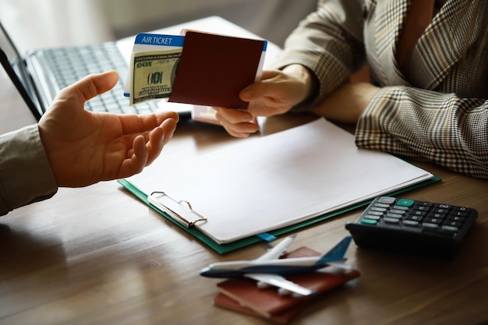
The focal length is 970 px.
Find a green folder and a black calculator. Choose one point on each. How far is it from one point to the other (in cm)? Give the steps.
Green folder: at (274, 232), depth ~ 92.2 cm
Black calculator: at (412, 226), depth ~ 86.8 cm
Offset across the image ~ 12.3 cm
Depth offset = 92.2 - 86.8 = 5.4 cm
Total distance = sqrt(offset across the image**2 + depth offset**2) = sqrt(12.3**2 + 5.4**2) = 13.4 cm
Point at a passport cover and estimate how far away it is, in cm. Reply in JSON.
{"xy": [271, 295], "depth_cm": 81.6}
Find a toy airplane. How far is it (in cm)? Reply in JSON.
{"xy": [279, 267], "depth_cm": 83.7}
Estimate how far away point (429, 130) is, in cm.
104.2
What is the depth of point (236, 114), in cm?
109.7
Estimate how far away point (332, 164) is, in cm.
105.0
